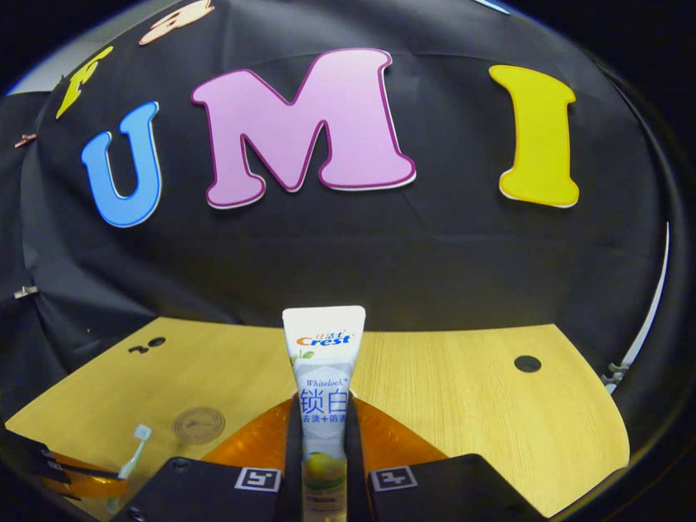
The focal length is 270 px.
How much distance separates the camera from point (416, 125) in m? Leave out the unit.
Answer: 0.354
How much distance separates the camera from point (241, 106) in m? Leave out the unit.
Answer: 0.349
How much distance separates the camera from point (237, 168) in m? Leave out the unit.
Answer: 0.398
How much distance separates the camera from point (455, 233) in m? Leave out the unit.
Answer: 0.425
How much distance separates the camera from point (181, 134) in m? Leave out the unit.
Answer: 0.370
How much distance separates the camera from point (437, 308) in m? Leave out the unit.
Answer: 0.499
How far off is point (423, 408) from whoever took this picture in m? Leave out the unit.
Answer: 0.307
Tell me the distance between point (241, 106) and point (181, 134). Answer in m. Leave out the unit.
Answer: 0.133
